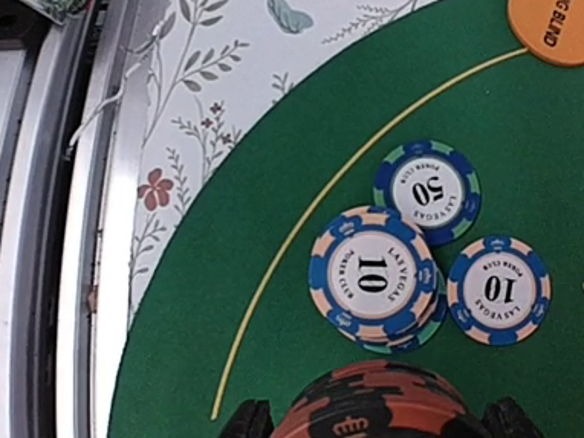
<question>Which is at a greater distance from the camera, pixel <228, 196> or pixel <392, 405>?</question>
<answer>pixel <228, 196></answer>
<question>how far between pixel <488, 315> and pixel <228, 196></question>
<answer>103 millimetres</answer>
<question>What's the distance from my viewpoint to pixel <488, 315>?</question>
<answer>173 millimetres</answer>
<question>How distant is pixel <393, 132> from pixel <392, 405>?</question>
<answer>139 millimetres</answer>
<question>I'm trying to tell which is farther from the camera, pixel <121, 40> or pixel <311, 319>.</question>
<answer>pixel <121, 40></answer>
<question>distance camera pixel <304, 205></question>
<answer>188 millimetres</answer>
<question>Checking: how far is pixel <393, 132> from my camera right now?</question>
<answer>192 millimetres</answer>
